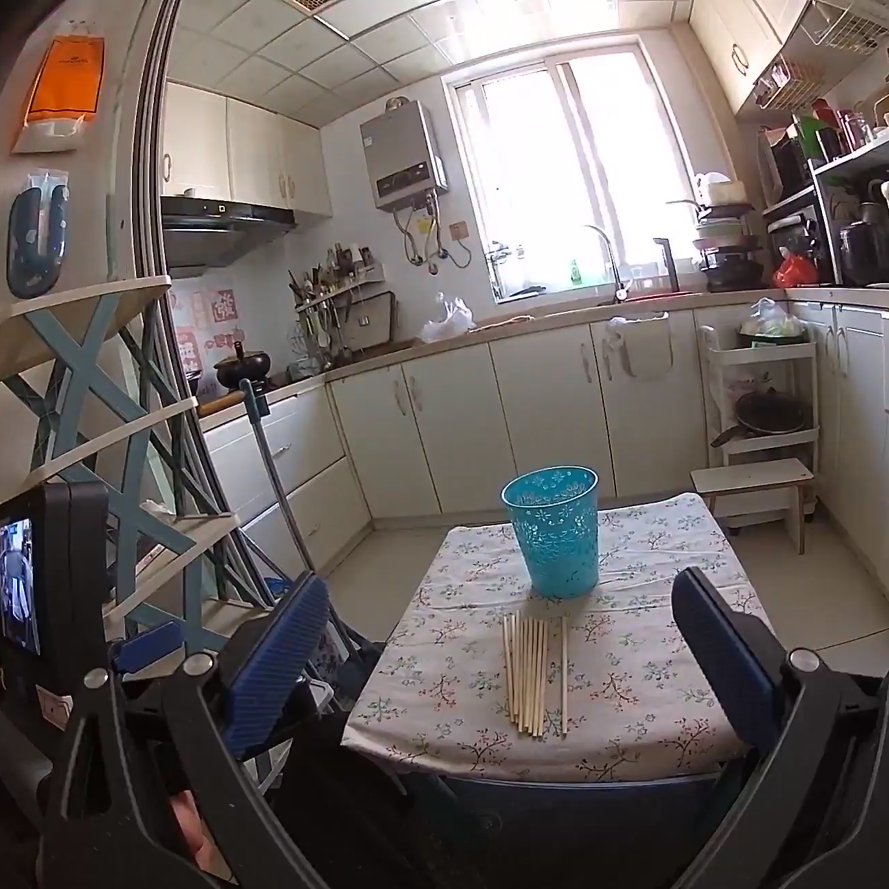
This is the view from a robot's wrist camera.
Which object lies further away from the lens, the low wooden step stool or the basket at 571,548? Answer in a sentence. When the low wooden step stool and the basket at 571,548 are compared by camera distance, the farther is the low wooden step stool.
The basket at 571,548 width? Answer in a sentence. Edge to edge, the basket at 571,548 spans 11.3cm.
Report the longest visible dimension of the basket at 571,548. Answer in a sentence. The length of the basket at 571,548 is about 19.6cm.
